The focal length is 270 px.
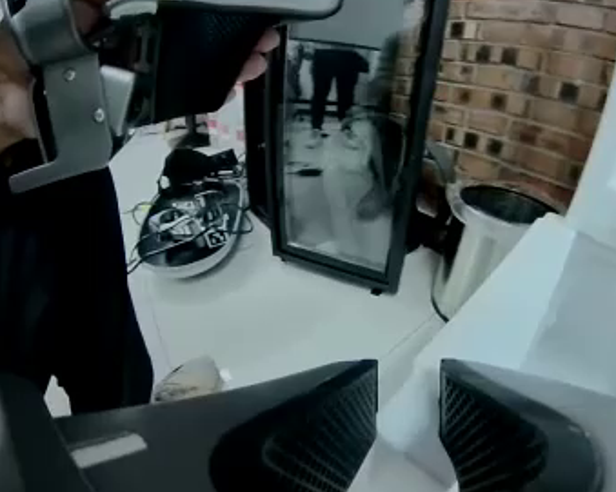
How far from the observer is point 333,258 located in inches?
28.93

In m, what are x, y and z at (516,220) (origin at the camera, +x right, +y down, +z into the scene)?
(0.483, -0.057, 0.513)

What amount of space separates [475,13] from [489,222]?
573mm

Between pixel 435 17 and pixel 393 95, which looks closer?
pixel 435 17

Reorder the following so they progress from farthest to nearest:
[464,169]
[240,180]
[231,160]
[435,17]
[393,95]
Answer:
[231,160] → [240,180] → [464,169] → [393,95] → [435,17]

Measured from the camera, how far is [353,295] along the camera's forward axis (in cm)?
69.8

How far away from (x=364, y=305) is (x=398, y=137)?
1.329 feet

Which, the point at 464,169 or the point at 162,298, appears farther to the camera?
the point at 162,298

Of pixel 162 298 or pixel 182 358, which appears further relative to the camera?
pixel 162 298

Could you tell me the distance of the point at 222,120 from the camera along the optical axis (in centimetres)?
160.3

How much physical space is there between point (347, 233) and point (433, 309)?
11.33 inches

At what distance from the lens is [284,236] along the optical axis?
0.78 m

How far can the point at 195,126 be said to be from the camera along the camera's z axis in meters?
2.15

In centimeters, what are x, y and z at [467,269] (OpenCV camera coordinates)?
(32.2, 5.4, 49.5)

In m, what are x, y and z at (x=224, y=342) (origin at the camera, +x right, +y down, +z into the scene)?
(-0.191, 0.210, 0.623)

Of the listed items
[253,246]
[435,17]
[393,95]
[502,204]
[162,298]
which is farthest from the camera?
[253,246]

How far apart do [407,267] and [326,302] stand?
262mm

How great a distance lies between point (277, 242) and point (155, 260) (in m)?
0.33

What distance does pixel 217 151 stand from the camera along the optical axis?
176.7 cm

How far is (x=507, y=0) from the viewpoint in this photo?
0.39 m

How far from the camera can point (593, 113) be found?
0.32 m

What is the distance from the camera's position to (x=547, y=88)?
39.2 cm

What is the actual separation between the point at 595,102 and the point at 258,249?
98.0 centimetres
